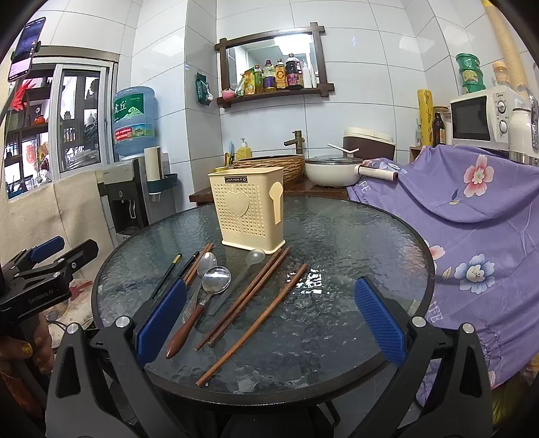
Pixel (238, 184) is 13.7 cm above the tabletop.
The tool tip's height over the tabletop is 11.9 cm.
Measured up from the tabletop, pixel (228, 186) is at 13.3 cm.
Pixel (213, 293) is 0.0 cm above the tabletop.
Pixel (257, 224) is 6.1 cm above the tabletop.
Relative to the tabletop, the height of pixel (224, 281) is 1.6 cm.
